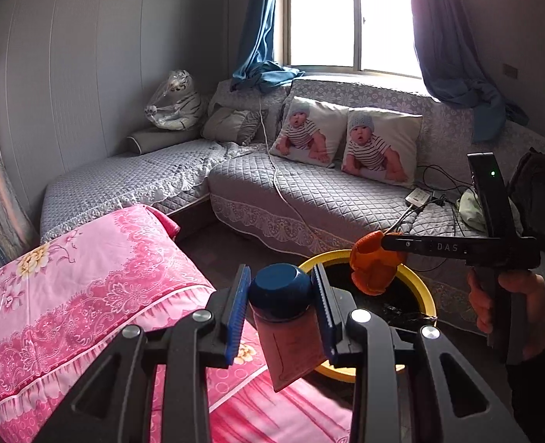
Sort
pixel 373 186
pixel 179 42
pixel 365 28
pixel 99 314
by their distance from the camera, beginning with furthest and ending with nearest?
pixel 179 42 > pixel 365 28 > pixel 373 186 > pixel 99 314

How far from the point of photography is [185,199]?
116.1 centimetres

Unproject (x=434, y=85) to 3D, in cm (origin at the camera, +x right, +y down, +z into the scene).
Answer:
(88.6, -73.5, 92.3)

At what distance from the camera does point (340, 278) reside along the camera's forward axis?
18.74 inches

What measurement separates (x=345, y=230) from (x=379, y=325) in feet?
2.492

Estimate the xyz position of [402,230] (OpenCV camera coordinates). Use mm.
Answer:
(426, 33, 703)

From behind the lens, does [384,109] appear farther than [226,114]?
No

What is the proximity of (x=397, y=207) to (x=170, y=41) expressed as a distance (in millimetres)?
2176

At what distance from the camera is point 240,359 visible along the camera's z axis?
0.261 metres

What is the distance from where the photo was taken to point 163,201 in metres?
1.070

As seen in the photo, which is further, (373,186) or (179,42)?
(179,42)

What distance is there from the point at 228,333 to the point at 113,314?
34.6 cm

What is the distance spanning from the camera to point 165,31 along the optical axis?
142.5 centimetres

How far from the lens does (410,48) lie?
46.21 inches

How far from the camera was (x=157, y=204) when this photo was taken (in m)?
1.049

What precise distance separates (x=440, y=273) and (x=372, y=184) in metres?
0.518

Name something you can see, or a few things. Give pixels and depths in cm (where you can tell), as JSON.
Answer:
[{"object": "bin", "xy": [423, 295], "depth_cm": 35.5}, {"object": "pink flowered bed cover", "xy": [69, 280]}, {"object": "dark blue cap", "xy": [280, 287], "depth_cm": 10.8}, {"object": "peel", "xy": [374, 269], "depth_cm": 25.8}, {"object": "grey quilted corner sofa", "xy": [321, 191], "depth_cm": 93.4}, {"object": "wrapped plush tiger", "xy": [172, 102], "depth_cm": 160.1}]

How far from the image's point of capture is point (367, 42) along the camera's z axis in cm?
135.5
